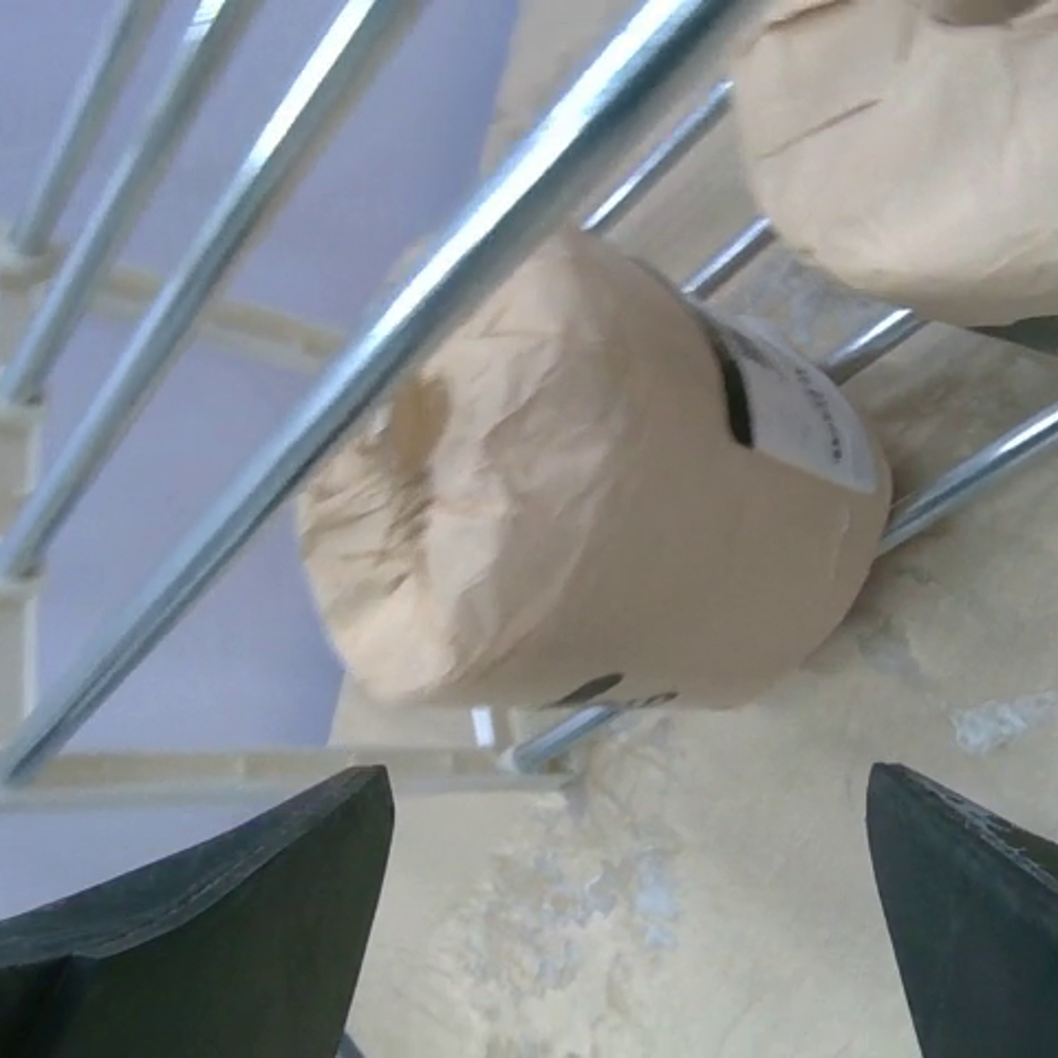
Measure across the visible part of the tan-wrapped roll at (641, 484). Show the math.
Physical size ≈ 11.1 cm
Endpoints: (424, 702), (777, 348)
Apparent size = √((777 − 424)² + (702 − 348)²) = 500 px
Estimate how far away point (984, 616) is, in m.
0.26
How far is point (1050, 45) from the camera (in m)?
0.12
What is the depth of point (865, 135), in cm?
14.3
